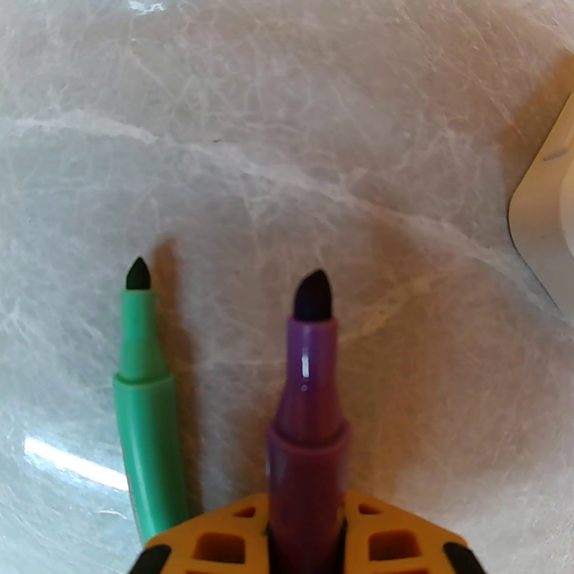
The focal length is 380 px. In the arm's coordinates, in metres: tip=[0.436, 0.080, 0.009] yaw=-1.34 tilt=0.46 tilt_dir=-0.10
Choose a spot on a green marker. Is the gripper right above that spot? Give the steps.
Green marker: at (143, 393)
Going straight down, the gripper lands at: (304, 495)
Error right in the image ≈ -0.037 m
Error up in the image ≈ 0.032 m
Image right, in the arm's axes = (cos(yaw), sin(yaw)) = (cos(-1.34), sin(-1.34)) = (0.229, -0.973)
Image up, in the arm's axes = (-sin(yaw), cos(yaw)) = (0.973, 0.229)
Move = error right × image right + error up × image up = -0.037 × (0.229, -0.973) + 0.032 × (0.973, 0.229) = (0.023, 0.043) m
New position = tip + move = (0.436, 0.080) + (0.023, 0.043) = (0.459, 0.123) m
Length of the move = √(0.023² + 0.043²) = 0.049 m
Lined up (within 0.02 m)? 0.049 ≥ 0.02, so no
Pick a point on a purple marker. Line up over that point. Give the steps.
Purple marker: at (309, 359)
Going straight down, the gripper lands at: (304, 495)
Error right in the image ≈ -0.004 m
Error up in the image ≈ 0.042 m
Image right, in the arm's axes = (cos(yaw), sin(yaw)) = (cos(-1.34), sin(-1.34)) = (0.229, -0.973)
Image up, in the arm's axes = (-sin(yaw), cos(yaw)) = (0.973, 0.229)
Move = error right × image right + error up × image up = -0.004 × (0.229, -0.973) + 0.042 × (0.973, 0.229) = (0.040, 0.014) m
New position = tip + move = (0.436, 0.080) + (0.040, 0.014) = (0.476, 0.094) m
Length of the move = √(0.040² + 0.014²) = 0.042 m
Lined up before the move (within 0.02 m)? 0.042 ≥ 0.02, so no
